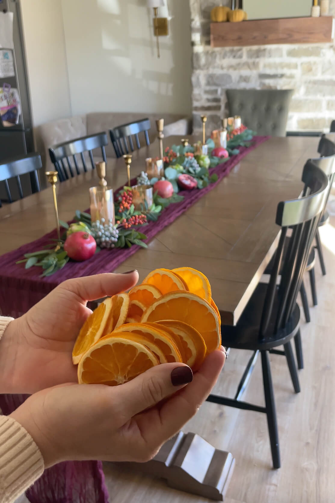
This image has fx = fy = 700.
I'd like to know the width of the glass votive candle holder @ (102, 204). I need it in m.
0.06
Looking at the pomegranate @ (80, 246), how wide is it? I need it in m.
0.08
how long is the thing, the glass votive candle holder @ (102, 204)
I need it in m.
0.09
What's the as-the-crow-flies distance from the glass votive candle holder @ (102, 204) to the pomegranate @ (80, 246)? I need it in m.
0.18
